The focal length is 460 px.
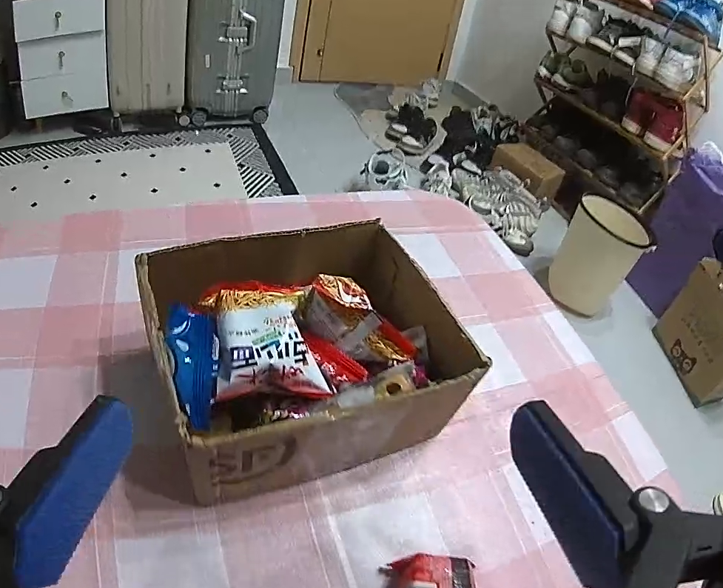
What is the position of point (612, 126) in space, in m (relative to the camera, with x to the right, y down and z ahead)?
(0.892, -0.566, 1.352)

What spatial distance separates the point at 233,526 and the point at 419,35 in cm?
254.6

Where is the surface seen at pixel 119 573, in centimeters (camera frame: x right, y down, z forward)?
(-15.2, 18.7, 22.8)

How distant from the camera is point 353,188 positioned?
147.9cm

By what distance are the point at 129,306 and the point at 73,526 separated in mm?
357

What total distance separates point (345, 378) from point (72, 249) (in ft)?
1.115

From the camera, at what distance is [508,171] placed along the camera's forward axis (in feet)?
5.159

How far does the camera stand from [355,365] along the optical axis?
31.2 centimetres

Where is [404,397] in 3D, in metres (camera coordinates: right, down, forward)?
(0.026, 0.060, 0.264)

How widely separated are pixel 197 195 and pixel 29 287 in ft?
3.199

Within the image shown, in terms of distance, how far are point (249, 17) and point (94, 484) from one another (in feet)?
5.554

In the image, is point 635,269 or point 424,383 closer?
point 424,383

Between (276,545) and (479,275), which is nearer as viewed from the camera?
(276,545)

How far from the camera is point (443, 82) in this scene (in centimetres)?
245.8

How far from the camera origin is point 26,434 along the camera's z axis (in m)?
0.273

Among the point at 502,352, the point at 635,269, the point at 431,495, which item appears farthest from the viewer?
the point at 635,269

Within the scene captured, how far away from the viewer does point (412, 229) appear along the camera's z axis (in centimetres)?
56.8

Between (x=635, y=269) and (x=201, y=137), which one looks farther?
(x=201, y=137)

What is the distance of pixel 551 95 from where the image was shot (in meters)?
1.777

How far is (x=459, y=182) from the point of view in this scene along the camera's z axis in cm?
158.1

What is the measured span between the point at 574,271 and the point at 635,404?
411mm

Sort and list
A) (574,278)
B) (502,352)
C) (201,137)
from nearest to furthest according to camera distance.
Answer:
1. (502,352)
2. (574,278)
3. (201,137)

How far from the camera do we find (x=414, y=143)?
171.4 centimetres
